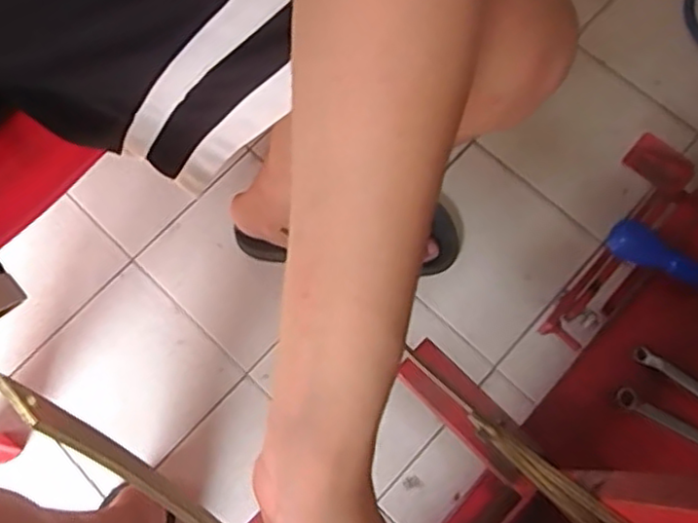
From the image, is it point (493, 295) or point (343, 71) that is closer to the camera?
point (343, 71)

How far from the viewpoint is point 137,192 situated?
32.38 inches

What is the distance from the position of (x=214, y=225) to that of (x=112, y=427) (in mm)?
258

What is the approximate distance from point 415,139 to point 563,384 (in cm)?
40.8

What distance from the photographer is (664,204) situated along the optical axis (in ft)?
2.287

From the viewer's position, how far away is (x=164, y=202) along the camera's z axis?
32.21 inches

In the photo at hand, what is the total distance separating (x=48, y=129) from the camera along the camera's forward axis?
42.3cm

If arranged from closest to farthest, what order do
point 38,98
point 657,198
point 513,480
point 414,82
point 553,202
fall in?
point 414,82 < point 38,98 < point 513,480 < point 657,198 < point 553,202

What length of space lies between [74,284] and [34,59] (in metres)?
0.467

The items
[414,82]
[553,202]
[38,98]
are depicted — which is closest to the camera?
[414,82]

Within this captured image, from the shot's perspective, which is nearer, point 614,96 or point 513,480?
point 513,480

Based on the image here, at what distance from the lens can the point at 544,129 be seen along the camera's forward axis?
2.730ft

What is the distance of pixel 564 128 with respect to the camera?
0.833m

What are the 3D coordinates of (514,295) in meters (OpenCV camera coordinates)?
(0.186, 0.038, 0.759)

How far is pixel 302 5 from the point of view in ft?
0.908

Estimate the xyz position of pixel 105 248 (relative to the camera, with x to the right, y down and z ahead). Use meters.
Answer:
(-0.298, -0.016, 0.804)

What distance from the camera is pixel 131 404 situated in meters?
0.751

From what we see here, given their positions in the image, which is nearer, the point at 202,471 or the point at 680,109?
the point at 202,471

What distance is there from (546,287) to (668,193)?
0.159 meters

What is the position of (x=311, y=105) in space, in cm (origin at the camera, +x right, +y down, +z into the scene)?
(-1.6, -6.4, 27.1)

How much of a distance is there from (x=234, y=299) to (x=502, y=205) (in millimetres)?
342

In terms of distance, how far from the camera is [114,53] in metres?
0.373

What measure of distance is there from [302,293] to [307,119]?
72mm
